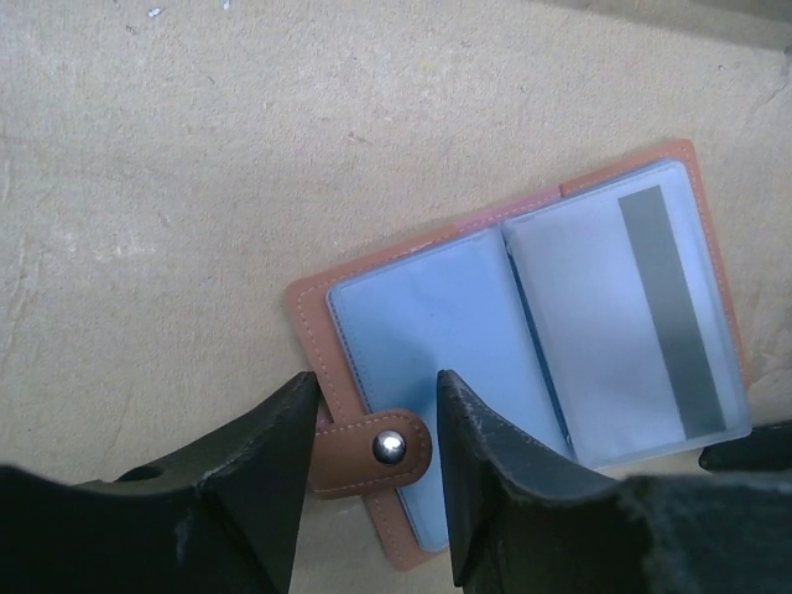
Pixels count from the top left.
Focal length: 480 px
length of the credit cards (meters) = 0.09
the credit cards measured width (meters) = 0.06
the whole card holder distance to camera (meters) = 0.15
